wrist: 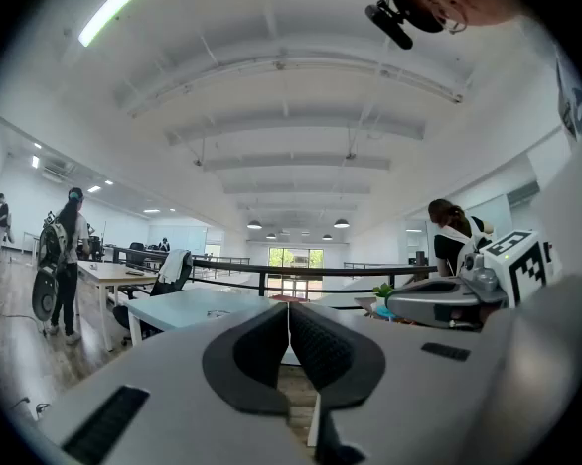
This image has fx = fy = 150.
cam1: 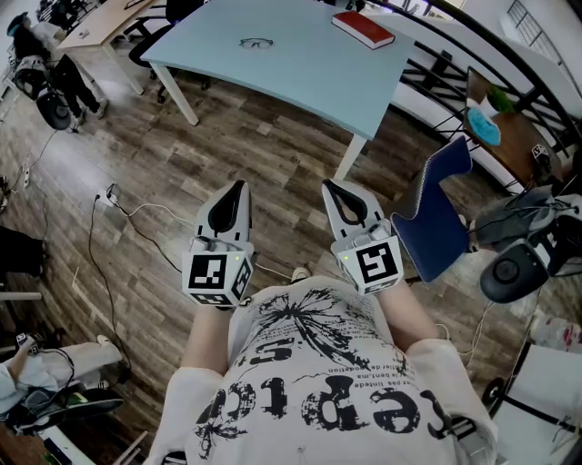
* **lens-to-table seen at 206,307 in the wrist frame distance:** 0.85 metres
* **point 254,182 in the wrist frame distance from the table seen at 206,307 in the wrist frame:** 5.08 metres
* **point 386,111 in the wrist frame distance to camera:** 2.14 metres
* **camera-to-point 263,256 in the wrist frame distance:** 6.67 metres
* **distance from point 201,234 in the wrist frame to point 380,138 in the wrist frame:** 6.44 metres
